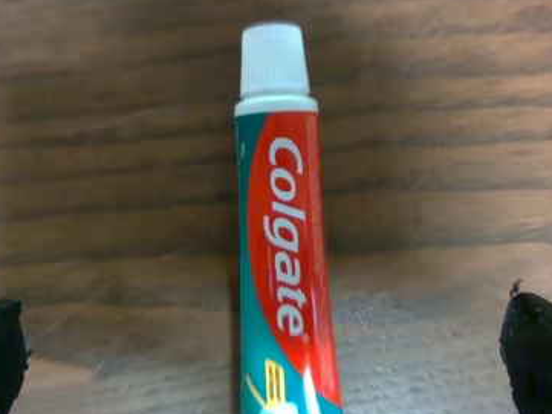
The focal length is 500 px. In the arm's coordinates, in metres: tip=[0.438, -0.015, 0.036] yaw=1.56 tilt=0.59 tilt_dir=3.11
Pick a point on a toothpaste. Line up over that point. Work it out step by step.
Toothpaste: at (289, 370)
Spot straight below the gripper: (249, 300)
Offset right in the image ≈ 0.009 m
Offset up in the image ≈ -0.017 m
Image right, in the arm's axes = (cos(yaw), sin(yaw)) = (cos(1.56), sin(1.56)) = (0.011, 1.000)
Image up, in the arm's axes = (-sin(yaw), cos(yaw)) = (-1.000, 0.011)
Move = offset right × image right + offset up × image up = 0.009 × (0.011, 1.000) + (-0.017) × (-1.000, 0.011) = (0.017, 0.009) m
Target = tip + move = (0.438, -0.015) + (0.017, 0.009) = (0.455, -0.006) m
Length of the move = √(0.017² + 0.009²) = 0.019 m
Lined up already (within 0.02 m)? 0.019 < 0.02, so yes
